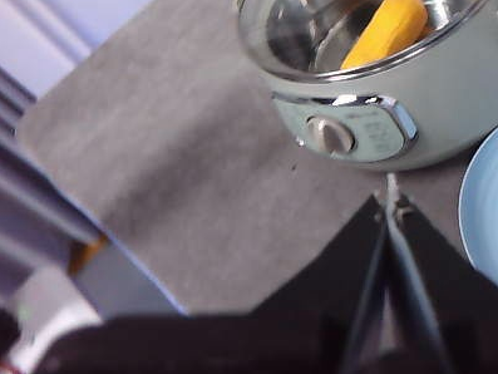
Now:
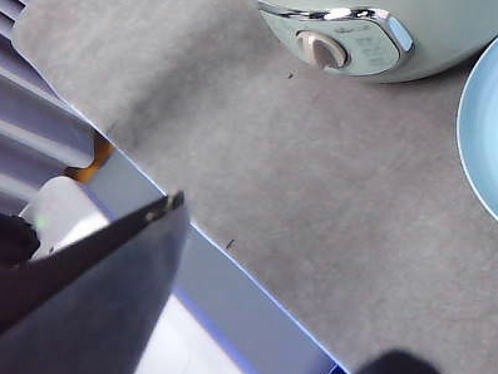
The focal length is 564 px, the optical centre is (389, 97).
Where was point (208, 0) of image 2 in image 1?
[217, 98]
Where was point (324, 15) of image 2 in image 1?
[334, 101]
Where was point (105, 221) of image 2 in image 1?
[92, 313]
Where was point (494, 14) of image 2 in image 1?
[492, 107]
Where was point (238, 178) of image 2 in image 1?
[236, 268]
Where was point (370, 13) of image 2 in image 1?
[379, 99]
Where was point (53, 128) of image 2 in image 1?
[31, 238]
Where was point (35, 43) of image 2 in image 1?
[39, 138]
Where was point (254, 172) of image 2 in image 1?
[252, 262]
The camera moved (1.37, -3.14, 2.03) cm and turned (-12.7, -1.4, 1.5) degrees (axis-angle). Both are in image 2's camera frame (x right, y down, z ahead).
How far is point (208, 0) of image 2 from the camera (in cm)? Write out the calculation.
Match in image 1: (217, 98)
Lens distortion: small
Corrected for the turn = (217, 98) rotated by (12.7, 1.4, -1.5) degrees = (227, -24)
Parallax in y = -24 - 0 = -24 px
Pixels from centre = -24 - 97 = -121 px
Depth = (focal length · move down - pixels from centre · move ahead) / parallax = (564 · (-3.14) - (-121) · 2.03) / (-24) = (-1770.96 - (-245.63)) / (-24) = -1525.33 / (-24) = 63.6 cm
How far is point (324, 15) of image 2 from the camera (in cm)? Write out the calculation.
Match in image 1: (334, 101)
Lens distortion: small
Corrected for the turn = (334, 101) rotated by (12.7, 1.4, -1.5) degrees = (345, -24)
Parallax in y = -24 - 15 = -39 px
Pixels from centre = -24 - 97 = -121 px
Depth = (focal length · move down - pixels from centre · move ahead) / parallax = (564 · (-3.14) - (-121) · 2.03) / (-39) = (-1770.96 - (-245.63)) / (-39) = -1525.33 / (-39) = 39.1 cm
